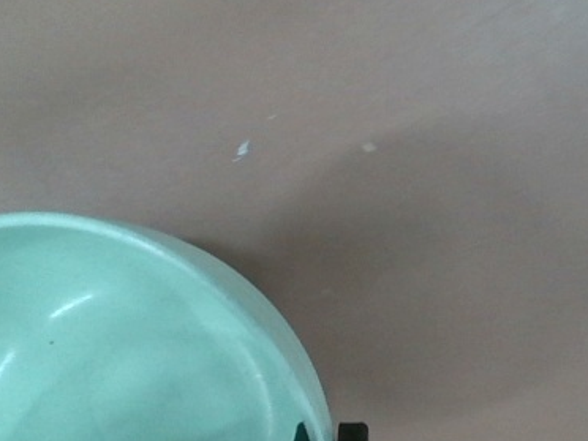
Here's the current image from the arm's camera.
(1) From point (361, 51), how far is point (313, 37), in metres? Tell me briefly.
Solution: The 3D distance between point (361, 51) and point (313, 37) comes to 0.021 metres.
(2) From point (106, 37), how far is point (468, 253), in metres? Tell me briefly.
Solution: The 3D distance between point (106, 37) and point (468, 253) comes to 0.187 metres.
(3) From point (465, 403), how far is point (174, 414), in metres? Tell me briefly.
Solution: The 3D distance between point (465, 403) and point (174, 414) comes to 0.140 metres.
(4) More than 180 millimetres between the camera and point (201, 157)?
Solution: yes
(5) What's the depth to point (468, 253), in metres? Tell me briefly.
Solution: Point (468, 253) lies at roughly 0.266 metres from the camera.
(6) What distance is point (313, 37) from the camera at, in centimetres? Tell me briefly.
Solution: The range from the camera to point (313, 37) is 26.7 centimetres.
